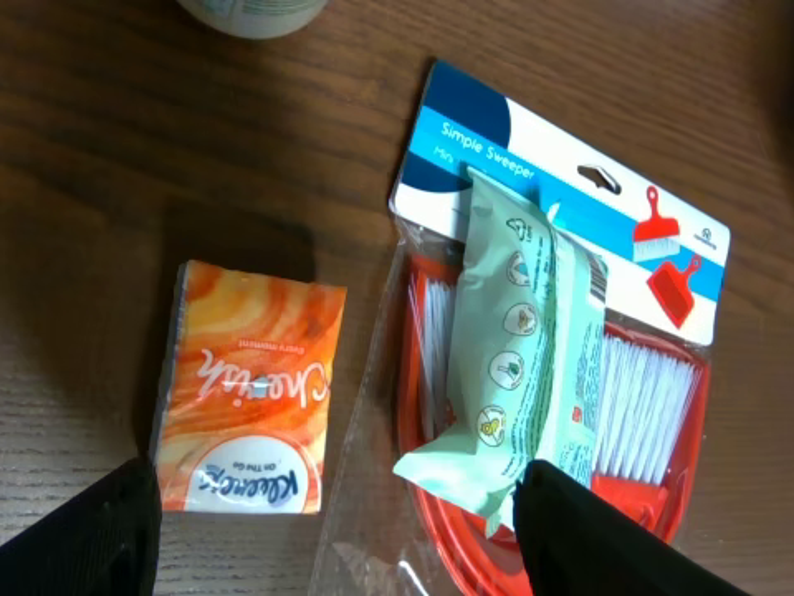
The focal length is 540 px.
Question: Measuring the gap starting at the gripper and ending at the pale green wipes pack at pixel 516,331, which direction would the ruler point, from the camera's view, right or left?
Answer: right

Question: Explaining to a person looking back at the camera: is the orange tissue pack at pixel 248,389 on their left or right relative to the pale green wipes pack at pixel 516,331?
Answer: right

Question: In a right-to-left scan of the image, is the orange tissue pack at pixel 248,389 met after or before the midpoint?
Answer: after

